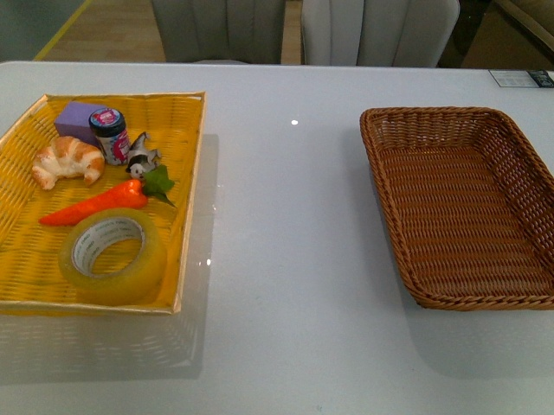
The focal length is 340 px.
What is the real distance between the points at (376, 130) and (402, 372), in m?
0.368
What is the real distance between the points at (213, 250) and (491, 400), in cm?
37.4
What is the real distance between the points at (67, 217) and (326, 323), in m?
0.373
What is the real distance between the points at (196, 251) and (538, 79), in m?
0.839
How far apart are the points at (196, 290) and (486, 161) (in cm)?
50.8
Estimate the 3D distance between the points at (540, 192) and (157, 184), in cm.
54.7
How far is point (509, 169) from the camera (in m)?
0.528
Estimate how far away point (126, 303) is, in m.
0.393
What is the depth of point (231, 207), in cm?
52.3
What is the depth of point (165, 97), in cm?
60.3
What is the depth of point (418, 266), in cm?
43.3
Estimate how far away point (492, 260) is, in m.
0.443
